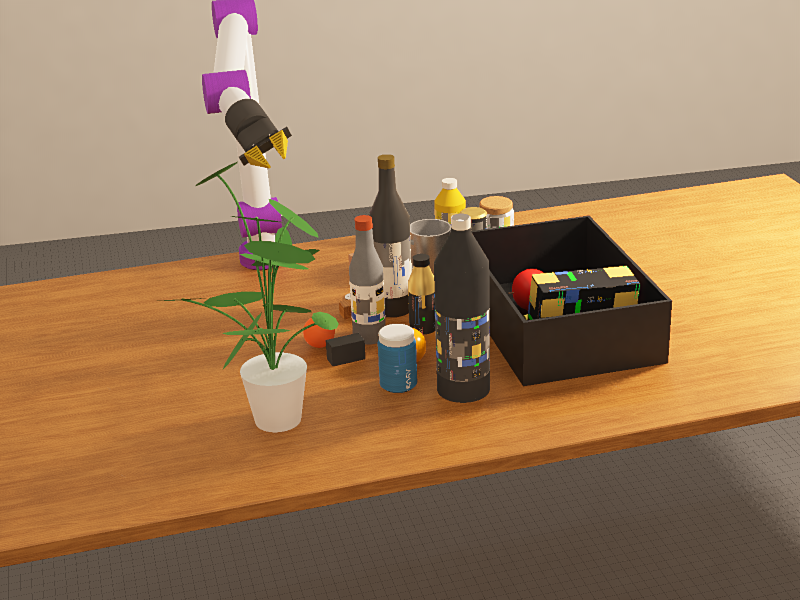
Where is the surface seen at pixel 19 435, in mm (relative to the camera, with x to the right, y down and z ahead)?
(-611, 218, 2087)

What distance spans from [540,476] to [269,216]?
3.599 ft

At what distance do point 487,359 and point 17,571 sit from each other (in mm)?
1444

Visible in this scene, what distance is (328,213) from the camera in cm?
480.7

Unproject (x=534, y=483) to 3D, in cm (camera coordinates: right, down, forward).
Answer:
(33.4, 45.6, 322.6)

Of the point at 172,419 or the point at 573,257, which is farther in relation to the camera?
the point at 573,257

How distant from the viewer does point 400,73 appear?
4.646 metres

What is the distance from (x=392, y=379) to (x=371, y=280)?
205 millimetres

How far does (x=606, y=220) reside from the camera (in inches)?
108.97

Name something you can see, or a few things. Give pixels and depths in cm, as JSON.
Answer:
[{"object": "bottle", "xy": [366, 284], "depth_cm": 226.2}]

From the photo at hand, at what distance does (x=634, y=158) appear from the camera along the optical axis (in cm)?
496.8

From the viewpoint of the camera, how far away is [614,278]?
2.222m

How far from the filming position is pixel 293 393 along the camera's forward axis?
2.036m

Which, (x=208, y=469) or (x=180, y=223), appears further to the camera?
(x=180, y=223)

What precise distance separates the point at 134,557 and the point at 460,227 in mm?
1420

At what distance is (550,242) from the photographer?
8.178ft

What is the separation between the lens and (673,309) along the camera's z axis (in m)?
2.393

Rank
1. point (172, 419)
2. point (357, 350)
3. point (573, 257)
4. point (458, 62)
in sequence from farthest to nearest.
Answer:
point (458, 62) > point (573, 257) > point (357, 350) > point (172, 419)
